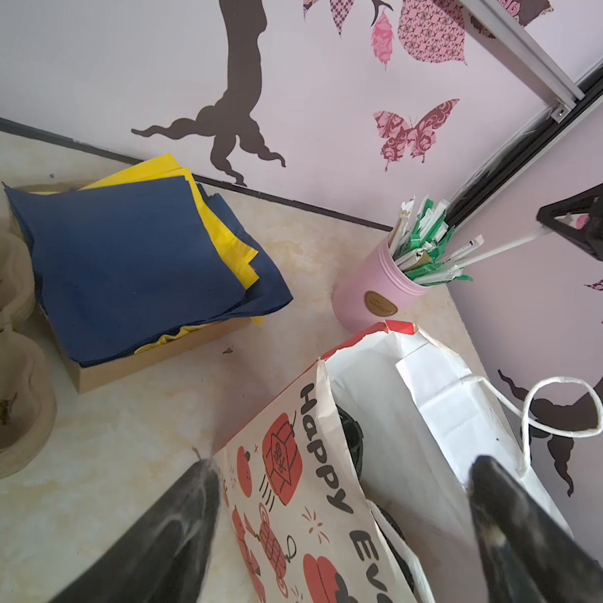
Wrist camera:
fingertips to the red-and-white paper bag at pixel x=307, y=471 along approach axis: 2.8 in
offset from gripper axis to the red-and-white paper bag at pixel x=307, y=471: left: 0.7 in, down: 3.6 in
